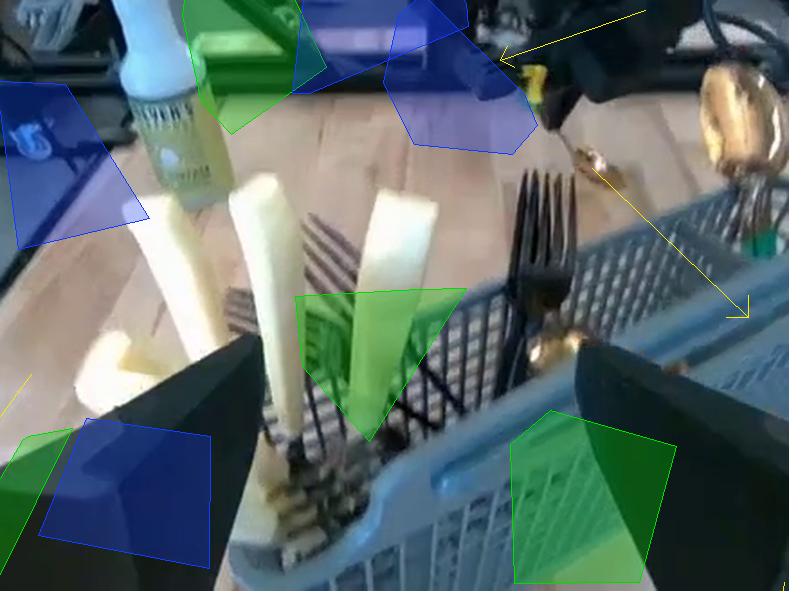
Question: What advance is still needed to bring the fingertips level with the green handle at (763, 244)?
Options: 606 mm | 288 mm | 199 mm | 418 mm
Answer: 199 mm

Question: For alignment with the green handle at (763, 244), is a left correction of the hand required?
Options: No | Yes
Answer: No

